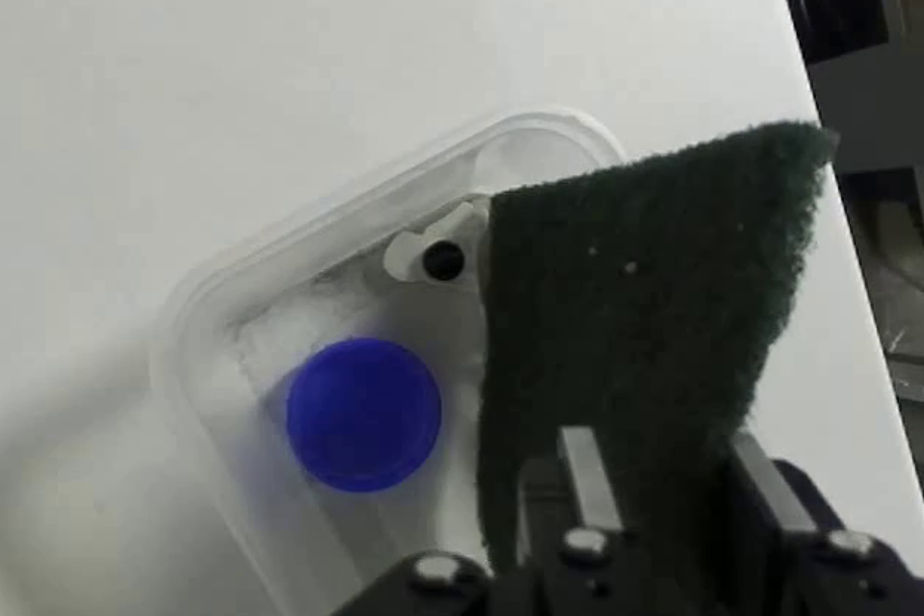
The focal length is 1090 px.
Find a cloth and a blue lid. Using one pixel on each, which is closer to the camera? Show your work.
Cloth: at (637, 285), depth ~ 17.0 cm
Blue lid: at (367, 413), depth ~ 26.9 cm
Compare the depths: 17.0 < 26.9
Answer: cloth
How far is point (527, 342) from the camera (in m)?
0.209
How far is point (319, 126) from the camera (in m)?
0.269
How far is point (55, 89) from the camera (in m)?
0.253
